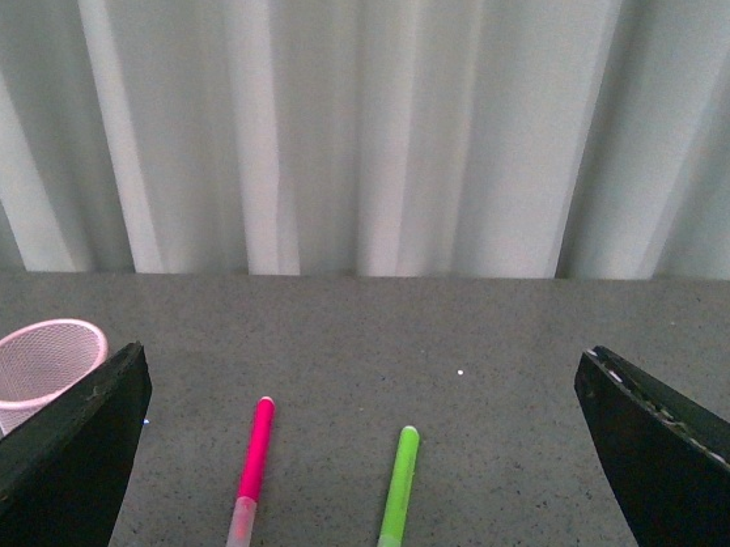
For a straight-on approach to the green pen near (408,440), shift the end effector 2.7 inches right and 10.8 inches down.
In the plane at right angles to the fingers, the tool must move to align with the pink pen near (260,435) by 1.9 inches left and 10.8 inches down.
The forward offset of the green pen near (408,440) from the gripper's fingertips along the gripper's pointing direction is 8.1 inches.
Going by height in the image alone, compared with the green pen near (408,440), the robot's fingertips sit higher.
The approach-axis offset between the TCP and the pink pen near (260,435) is 8.3 inches.
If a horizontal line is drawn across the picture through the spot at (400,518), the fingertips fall above it.
